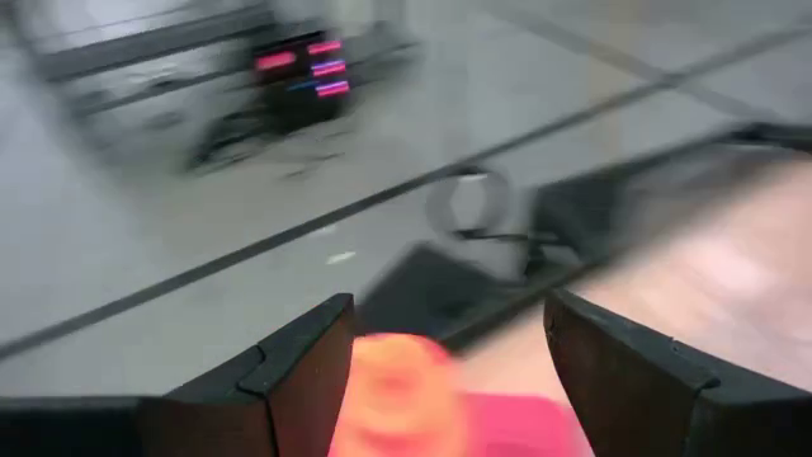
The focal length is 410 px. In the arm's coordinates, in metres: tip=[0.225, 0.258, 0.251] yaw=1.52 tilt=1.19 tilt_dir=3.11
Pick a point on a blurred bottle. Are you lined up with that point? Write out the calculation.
Blurred bottle: pixel (400, 382)
Spot straight below the gripper: below the picture
Gap right in the picture ≈ -0.016 m
Gap up in the picture ≈ 0.015 m
Picture right, in the arm's axes = (cos(yaw), sin(yaw)) = (cos(1.52), sin(1.52)) = (0.051, 0.999)
Picture up, in the arm's axes = (-sin(yaw), cos(yaw)) = (-0.999, 0.051)
Move = gap right * picture right + gap up * picture up = -0.016 * (0.051, 0.999) + 0.015 * (-0.999, 0.051) = (-0.016, -0.015) m
Goal = tip + move = (0.225, 0.258) + (-0.016, -0.015) = (0.209, 0.243) m
Length of the move = sqrt((-0.016)^2 + (-0.015)^2) = 0.022 m
Lined up (within 0.02 m)? 0.022 >= 0.02, so no
